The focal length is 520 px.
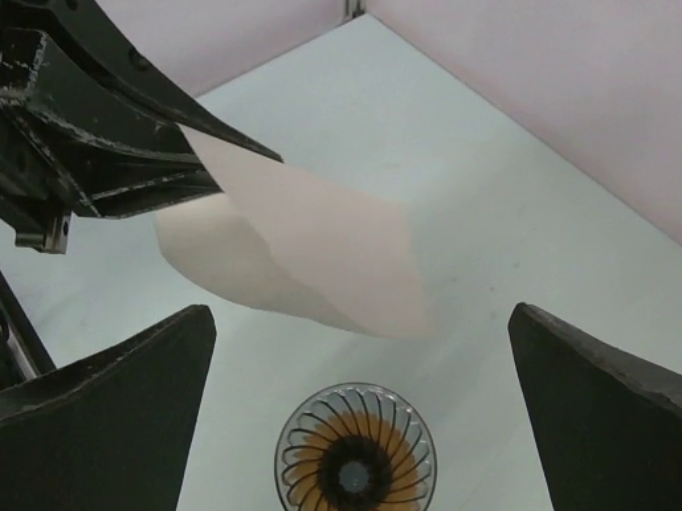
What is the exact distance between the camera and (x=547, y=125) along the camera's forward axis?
0.74 m

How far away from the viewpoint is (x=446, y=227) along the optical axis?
0.69 m

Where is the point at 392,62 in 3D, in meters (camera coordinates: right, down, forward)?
(0.087, -0.321, 0.860)

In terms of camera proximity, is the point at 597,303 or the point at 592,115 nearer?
the point at 597,303

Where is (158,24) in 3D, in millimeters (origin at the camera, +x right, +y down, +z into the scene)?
(-261, -330, 748)

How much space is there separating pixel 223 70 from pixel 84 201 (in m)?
0.74

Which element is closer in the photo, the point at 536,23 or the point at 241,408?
the point at 241,408

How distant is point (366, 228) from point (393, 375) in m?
0.42

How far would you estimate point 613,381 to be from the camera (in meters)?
0.09

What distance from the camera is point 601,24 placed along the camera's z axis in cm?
59.6

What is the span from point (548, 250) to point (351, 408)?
40.4 centimetres

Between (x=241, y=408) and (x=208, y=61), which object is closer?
(x=241, y=408)

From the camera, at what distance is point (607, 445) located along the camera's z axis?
0.293 feet

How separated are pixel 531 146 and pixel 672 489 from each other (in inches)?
29.79

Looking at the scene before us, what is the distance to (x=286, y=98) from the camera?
818 mm

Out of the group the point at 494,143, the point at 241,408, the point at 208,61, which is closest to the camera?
the point at 241,408

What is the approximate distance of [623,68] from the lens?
0.60 meters

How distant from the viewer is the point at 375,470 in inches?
16.04

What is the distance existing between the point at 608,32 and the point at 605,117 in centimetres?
11.0

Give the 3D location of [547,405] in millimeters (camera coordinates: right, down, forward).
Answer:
(48, 35, 119)

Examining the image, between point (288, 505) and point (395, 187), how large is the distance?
478 millimetres

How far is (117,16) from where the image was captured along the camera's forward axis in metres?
0.70

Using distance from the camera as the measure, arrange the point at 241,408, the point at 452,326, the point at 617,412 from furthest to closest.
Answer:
1. the point at 452,326
2. the point at 241,408
3. the point at 617,412
